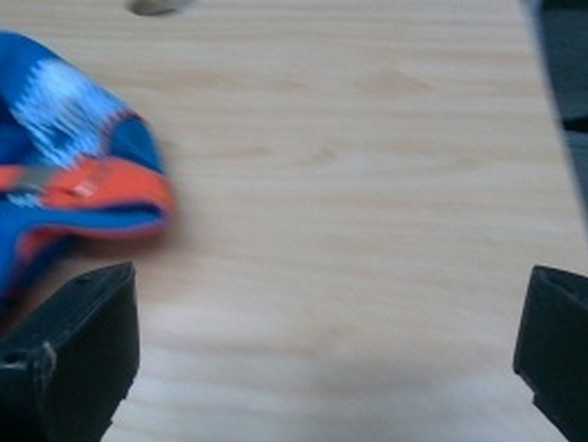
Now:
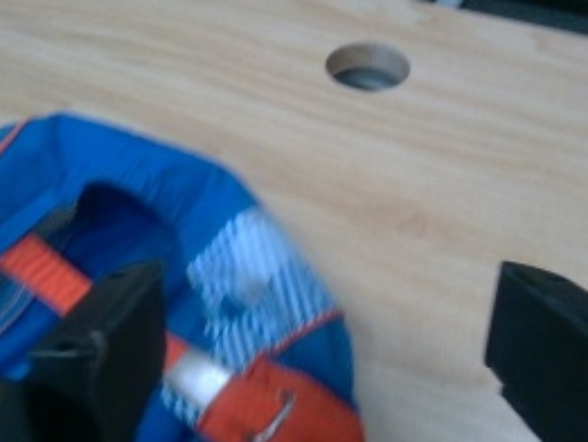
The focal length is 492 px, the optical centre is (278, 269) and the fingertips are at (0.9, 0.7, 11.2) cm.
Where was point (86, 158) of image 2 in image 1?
out of view
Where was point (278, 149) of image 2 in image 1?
[92, 62]
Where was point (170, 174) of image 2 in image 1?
out of view
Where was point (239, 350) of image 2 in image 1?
[71, 160]
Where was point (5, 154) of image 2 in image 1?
out of view
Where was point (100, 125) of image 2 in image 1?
out of view
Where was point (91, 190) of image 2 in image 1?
out of view
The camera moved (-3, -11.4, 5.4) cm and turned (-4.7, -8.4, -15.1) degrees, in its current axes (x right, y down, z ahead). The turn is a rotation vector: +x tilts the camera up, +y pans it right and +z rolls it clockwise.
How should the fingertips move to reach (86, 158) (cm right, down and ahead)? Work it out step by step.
In image 1: out of view, so can't triangulate
Depth by eye ≈ 17.8 cm
Right of the camera = (x - centre x) * depth / focal length = (86 - 278) * 17.8 / 492 = -6.9 cm
Down from the camera = (y - centre y) * depth / focal length = (158 - 269) * 17.8 / 492 = -4.0 cm
From the fingertips = (right, down, depth) - fingertips = (-6.9, -4.0, 17.8) - (0.9, 0.7, 11.2) = (-7.8, -4.7, 6.6) cm
Between the fingers? no
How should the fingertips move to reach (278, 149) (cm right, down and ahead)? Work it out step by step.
In image 1: (92, 62)
Lens distortion: small
With the camera's turn undone = (92, 62) rotated by (4.7, 8.4, 15.1) degrees = (229, -11)
Disparity in y = -11 - 149 = -160 px
Pixels from centre = -11 - 269 = -280 px
Depth = (focal length * move down - pixels from centre * move ahead) / disparity = (492 * (-11.4) - (-280) * 5.4) / (-160) = (-5608.8 - (-1512)) / (-160) = -4096.8 / (-160) = 25.6 cm
Right of the camera = (x - centre x) * depth / focal length = (278 - 278) * 25.6 / 492 = 0.0 cm
Down from the camera = (y - centre y) * depth / focal length = (149 - 269) * 25.6 / 492 = -6.2 cm
From the fingertips = (right, down, depth) - fingertips = (0.0, -6.2, 25.6) - (0.9, 0.7, 11.2) = (-0.9, -6.9, 14.4) cm
Between the fingers? no
